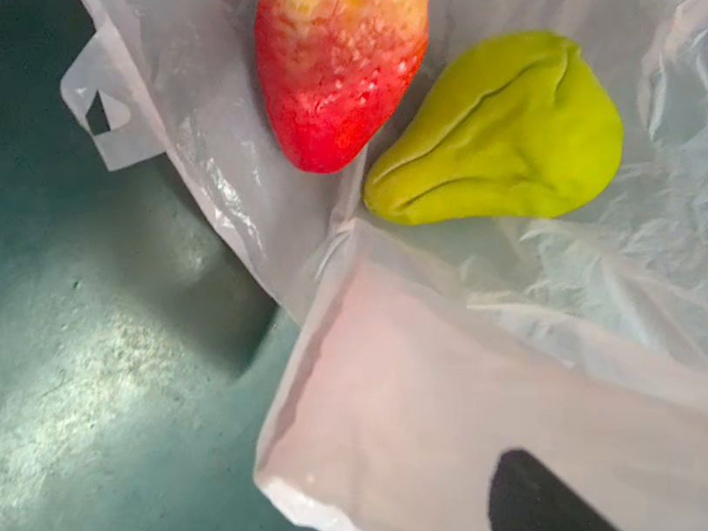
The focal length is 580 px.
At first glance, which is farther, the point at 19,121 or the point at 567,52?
the point at 567,52

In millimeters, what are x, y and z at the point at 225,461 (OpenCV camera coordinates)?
(-51, 69, 230)

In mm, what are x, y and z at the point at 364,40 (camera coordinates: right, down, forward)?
(3, -63, 172)

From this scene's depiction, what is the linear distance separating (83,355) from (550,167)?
0.172m

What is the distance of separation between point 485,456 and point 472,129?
0.353 ft

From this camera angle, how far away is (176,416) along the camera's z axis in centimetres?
21.3

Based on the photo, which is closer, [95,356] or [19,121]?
[19,121]

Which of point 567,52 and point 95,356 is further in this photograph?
point 567,52

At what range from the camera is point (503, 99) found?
8.52 inches

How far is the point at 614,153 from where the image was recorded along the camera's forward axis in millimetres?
233

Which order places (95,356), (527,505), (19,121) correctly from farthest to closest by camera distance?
1. (95,356)
2. (19,121)
3. (527,505)

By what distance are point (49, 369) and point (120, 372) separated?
24 mm

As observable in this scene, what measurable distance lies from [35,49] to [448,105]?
0.144 metres

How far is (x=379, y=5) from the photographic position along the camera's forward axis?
6.67 inches

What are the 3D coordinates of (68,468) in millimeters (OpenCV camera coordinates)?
(-97, 64, 191)

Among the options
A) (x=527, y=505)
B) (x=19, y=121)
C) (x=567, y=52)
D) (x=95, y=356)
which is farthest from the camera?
(x=567, y=52)

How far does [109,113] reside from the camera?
17.3 centimetres

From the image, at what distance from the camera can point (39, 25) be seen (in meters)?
0.153

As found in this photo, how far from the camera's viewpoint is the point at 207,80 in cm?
18.9

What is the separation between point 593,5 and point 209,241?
203mm

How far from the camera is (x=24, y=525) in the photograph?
18.6 centimetres

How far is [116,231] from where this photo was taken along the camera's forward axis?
0.184 meters

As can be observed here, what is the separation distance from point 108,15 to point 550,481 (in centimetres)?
16.0
